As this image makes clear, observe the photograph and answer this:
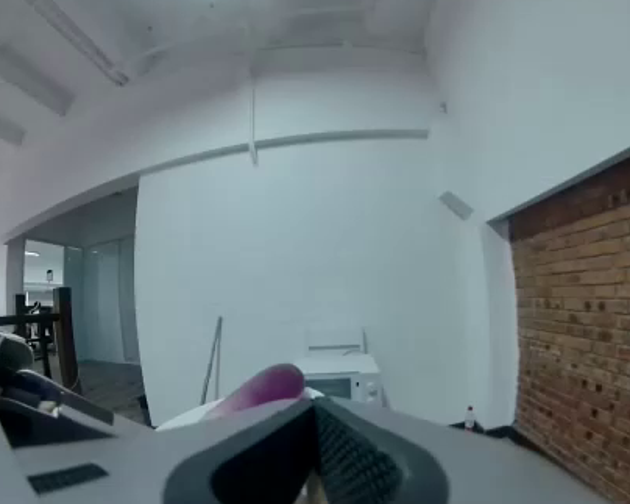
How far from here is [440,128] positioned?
58.30 inches

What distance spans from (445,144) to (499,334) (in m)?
1.266

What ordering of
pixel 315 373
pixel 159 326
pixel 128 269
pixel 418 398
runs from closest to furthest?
pixel 315 373
pixel 418 398
pixel 159 326
pixel 128 269

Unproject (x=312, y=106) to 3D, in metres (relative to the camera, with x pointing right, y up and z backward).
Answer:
(-0.017, 1.045, -1.581)

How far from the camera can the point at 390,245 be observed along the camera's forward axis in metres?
1.416

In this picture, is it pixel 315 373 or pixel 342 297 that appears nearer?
pixel 315 373

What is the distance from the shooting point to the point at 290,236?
1.475 metres

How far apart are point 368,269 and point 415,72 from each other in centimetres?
164.0

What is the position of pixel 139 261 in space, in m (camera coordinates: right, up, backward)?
(-1.324, -0.044, -1.546)

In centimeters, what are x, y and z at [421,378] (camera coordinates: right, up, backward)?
(66.9, -77.4, -126.2)

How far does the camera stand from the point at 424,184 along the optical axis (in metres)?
1.469

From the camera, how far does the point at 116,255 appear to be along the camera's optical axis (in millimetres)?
3137

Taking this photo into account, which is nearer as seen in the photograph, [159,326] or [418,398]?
[418,398]

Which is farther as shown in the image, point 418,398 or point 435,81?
point 435,81

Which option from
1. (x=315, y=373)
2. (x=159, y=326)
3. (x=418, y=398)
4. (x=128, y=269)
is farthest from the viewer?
(x=128, y=269)

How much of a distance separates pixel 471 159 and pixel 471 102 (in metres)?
0.359

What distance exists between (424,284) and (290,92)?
165.8 centimetres

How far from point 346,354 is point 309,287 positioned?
456 mm

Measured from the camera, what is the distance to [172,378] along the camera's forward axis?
4.524ft

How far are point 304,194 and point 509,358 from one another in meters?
1.633

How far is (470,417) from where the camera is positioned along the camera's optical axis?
1145 millimetres

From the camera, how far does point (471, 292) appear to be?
4.308 feet

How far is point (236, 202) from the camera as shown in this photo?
5.071 feet
